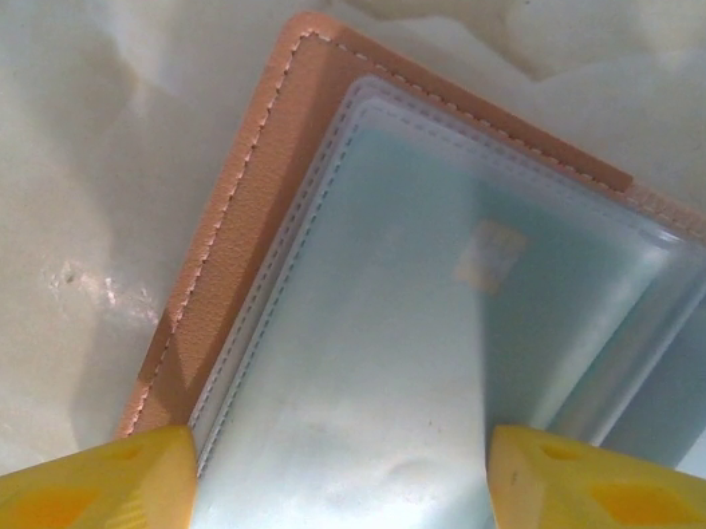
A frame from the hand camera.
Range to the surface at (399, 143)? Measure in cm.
about 8.4 centimetres
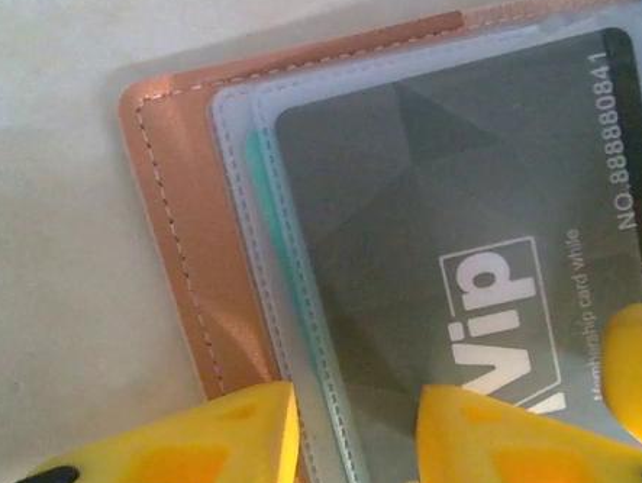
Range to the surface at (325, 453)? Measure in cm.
about 9.6 centimetres
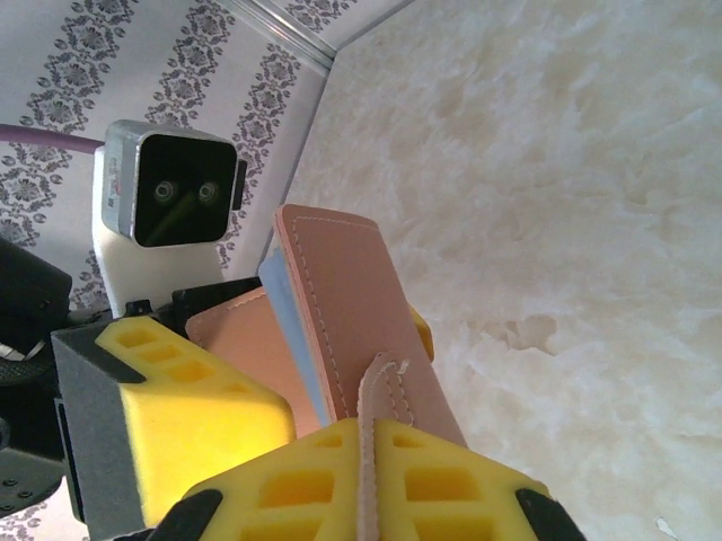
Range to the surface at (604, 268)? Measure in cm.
about 28.2 centimetres
